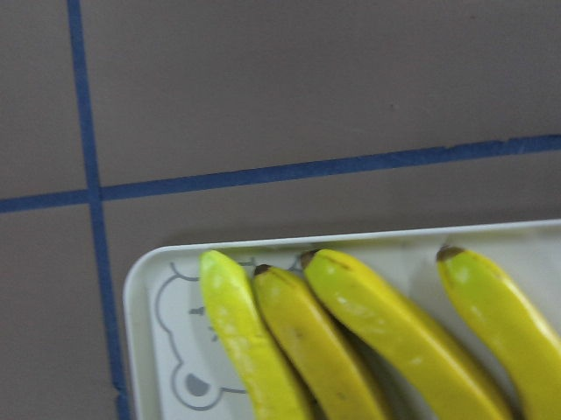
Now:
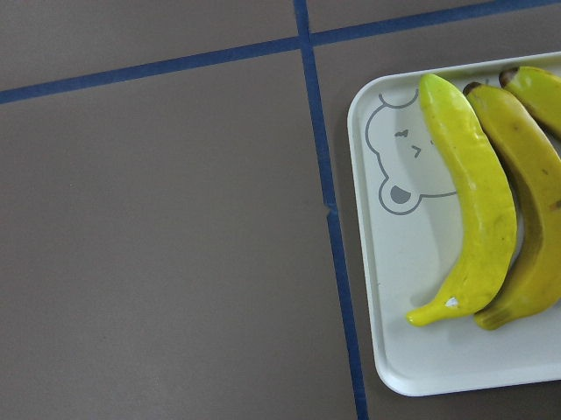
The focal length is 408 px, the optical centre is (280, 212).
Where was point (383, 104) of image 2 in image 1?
[175, 274]
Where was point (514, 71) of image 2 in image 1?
[311, 255]
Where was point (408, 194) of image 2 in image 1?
[207, 386]
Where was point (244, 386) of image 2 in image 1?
out of view
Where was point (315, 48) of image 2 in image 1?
[104, 204]
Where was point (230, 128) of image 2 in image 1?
[15, 286]
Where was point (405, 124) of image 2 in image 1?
[201, 300]
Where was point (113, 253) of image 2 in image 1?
out of view
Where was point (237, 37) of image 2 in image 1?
[26, 188]
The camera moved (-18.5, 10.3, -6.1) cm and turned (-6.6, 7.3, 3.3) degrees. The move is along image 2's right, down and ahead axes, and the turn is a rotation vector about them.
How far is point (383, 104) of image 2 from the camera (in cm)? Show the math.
In image 1: (175, 274)
Lens distortion: small
Without the rotation = (175, 274) rotated by (6.6, -7.3, -3.3) degrees = (122, 236)
Disparity in x = 122 - 383 = -261 px
Pixels from centre = 122 - 280 = -158 px
Depth = (focal length · move right - pixels from centre · move ahead) / disparity = (408 · (-18.5) - (-158) · (-6.1)) / (-261) = (-7548 - 963.8) / (-261) = -8511.8 / (-261) = 32.6 cm
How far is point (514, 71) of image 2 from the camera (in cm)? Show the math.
In image 1: (311, 255)
Lens distortion: small
Without the rotation = (311, 255) rotated by (6.6, -7.3, -3.3) degrees = (260, 207)
Disparity in x = 260 - 514 = -254 px
Pixels from centre = 260 - 280 = -20 px
Depth = (focal length · move right - pixels from centre · move ahead) / disparity = (408 · (-18.5) - (-20) · (-6.1)) / (-254) = (-7548 - 122) / (-254) = -7670 / (-254) = 30.2 cm
